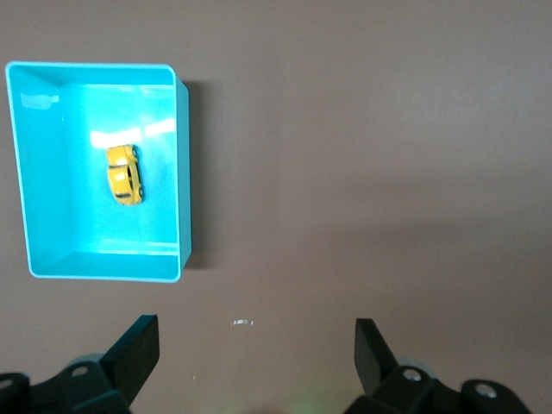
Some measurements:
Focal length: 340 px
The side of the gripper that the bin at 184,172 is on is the left.
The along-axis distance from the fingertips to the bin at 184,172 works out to 39 cm.
